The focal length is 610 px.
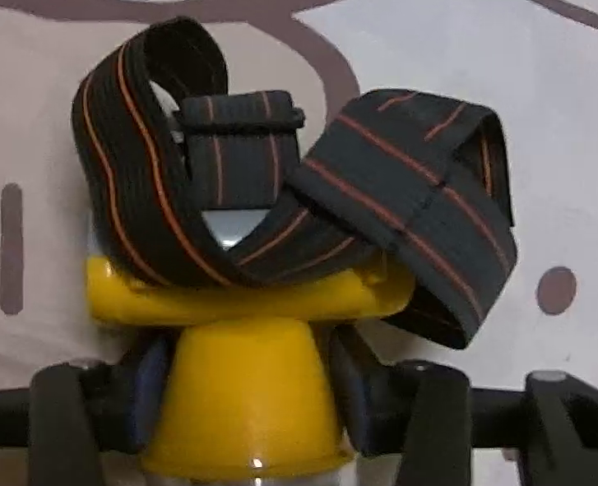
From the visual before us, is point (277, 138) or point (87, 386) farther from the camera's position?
point (277, 138)

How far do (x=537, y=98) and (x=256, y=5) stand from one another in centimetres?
10.7

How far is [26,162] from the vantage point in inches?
6.25

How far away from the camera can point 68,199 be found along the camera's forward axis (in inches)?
6.24

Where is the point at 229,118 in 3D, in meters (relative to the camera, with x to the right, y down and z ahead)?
(-0.013, -0.023, 0.113)

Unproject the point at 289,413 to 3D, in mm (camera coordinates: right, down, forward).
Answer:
(-1, 30, 106)

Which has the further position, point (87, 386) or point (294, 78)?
point (294, 78)

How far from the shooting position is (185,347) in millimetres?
113

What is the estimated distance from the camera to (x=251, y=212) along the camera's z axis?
11.3 cm

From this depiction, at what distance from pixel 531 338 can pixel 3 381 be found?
0.488ft

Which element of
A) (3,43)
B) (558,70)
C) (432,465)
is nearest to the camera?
(432,465)

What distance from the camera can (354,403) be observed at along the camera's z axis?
10.5 cm

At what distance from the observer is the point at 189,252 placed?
10.0 centimetres

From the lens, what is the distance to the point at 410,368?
0.102 meters

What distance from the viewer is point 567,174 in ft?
0.659

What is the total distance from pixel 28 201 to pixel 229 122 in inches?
2.95

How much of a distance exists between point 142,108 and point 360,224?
0.043m
